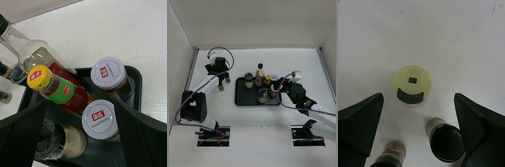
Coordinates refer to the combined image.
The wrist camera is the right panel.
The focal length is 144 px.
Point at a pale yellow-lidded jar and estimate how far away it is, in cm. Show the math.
Location: (412, 84)
Edge pixels: (412, 65), (412, 104)
Span in the image = 104 − 65 = 39 px
Physical span ≈ 4.7 cm
Distance from the camera = focal length × physical span ÷ span in the image = 144 × 4.7 ÷ 39 = 17.4 cm
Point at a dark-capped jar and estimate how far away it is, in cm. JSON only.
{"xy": [444, 143], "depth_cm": 16.3}
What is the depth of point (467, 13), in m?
0.31
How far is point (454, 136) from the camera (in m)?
0.17
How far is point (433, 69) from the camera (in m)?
0.29
